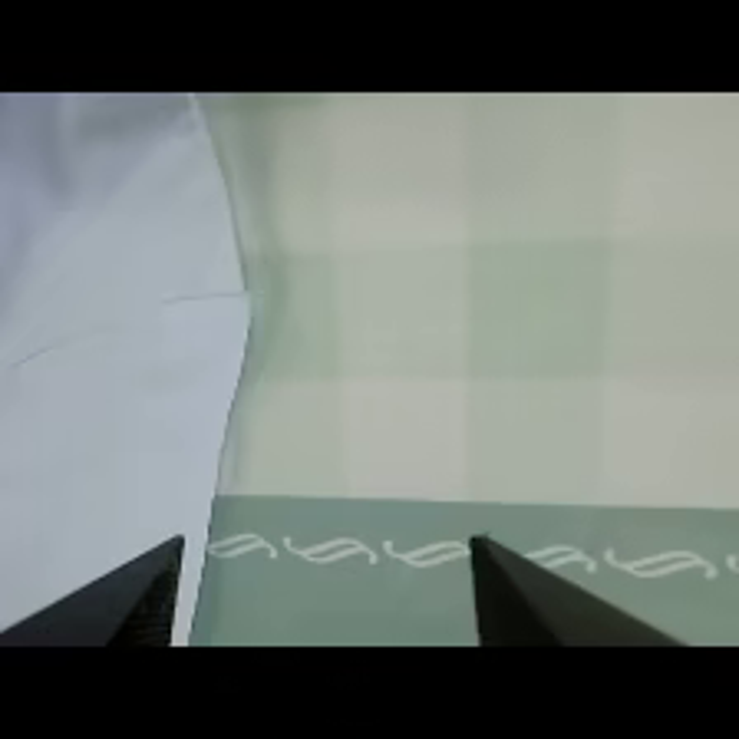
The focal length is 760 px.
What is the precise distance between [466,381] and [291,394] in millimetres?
58

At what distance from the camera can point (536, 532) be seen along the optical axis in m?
0.246

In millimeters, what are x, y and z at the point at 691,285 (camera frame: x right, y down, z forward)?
(107, -36, 219)

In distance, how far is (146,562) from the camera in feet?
0.572

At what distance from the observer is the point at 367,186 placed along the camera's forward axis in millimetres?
232

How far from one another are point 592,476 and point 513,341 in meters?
0.050

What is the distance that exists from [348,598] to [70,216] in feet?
0.534

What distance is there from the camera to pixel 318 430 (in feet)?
0.834

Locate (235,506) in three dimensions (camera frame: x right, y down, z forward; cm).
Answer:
(-3.0, 3.4, 26.8)

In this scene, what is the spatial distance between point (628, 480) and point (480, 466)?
45 millimetres

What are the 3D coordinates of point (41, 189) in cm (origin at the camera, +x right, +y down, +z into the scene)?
(-9.4, -7.5, 25.5)

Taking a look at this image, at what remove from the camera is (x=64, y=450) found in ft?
0.916

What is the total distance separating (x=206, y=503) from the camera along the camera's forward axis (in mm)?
271

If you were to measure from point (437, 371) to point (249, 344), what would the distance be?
63mm

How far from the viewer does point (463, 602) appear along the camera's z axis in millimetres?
258

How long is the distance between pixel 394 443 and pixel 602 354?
70 mm

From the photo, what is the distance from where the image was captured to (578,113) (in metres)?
0.215

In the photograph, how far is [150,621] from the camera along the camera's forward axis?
16.8cm
